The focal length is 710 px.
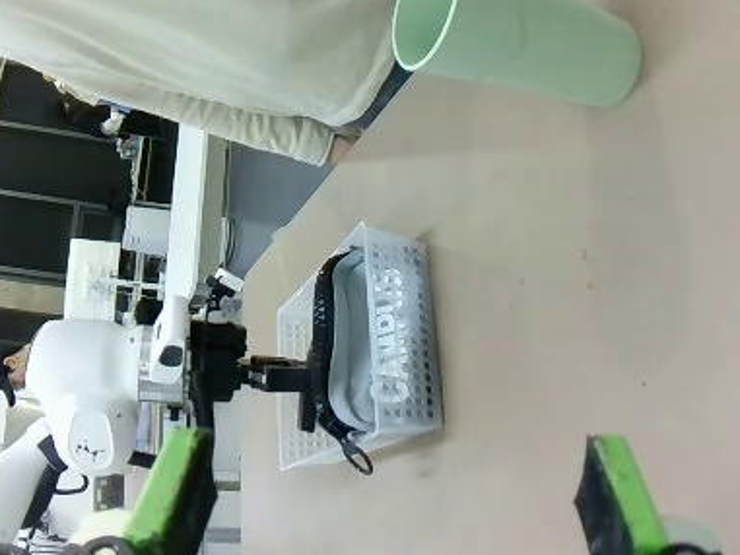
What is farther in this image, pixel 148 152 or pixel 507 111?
pixel 148 152

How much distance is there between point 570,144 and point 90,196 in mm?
4925

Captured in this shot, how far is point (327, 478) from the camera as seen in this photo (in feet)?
2.731

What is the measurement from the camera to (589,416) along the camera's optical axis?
0.442 meters

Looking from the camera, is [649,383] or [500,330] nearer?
[649,383]

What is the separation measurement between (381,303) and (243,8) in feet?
1.171

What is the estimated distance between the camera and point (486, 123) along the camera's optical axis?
0.591m

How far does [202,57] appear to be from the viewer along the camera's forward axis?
75.8 centimetres

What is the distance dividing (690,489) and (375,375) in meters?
0.291

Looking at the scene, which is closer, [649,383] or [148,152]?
[649,383]

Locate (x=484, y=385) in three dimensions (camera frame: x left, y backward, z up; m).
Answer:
(-0.092, -0.557, -0.086)

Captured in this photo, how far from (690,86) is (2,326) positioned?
527.1cm

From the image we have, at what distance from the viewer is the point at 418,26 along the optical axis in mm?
400

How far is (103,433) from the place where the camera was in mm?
668

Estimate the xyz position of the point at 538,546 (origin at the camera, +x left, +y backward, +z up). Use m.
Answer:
(-0.121, -0.471, -0.192)

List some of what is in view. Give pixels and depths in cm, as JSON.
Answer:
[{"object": "pale green cup", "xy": [519, 28], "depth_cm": 36.0}, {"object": "basket", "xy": [403, 354], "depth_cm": 60.8}]

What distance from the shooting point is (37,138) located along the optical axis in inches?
185.25

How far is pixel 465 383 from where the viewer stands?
0.583m
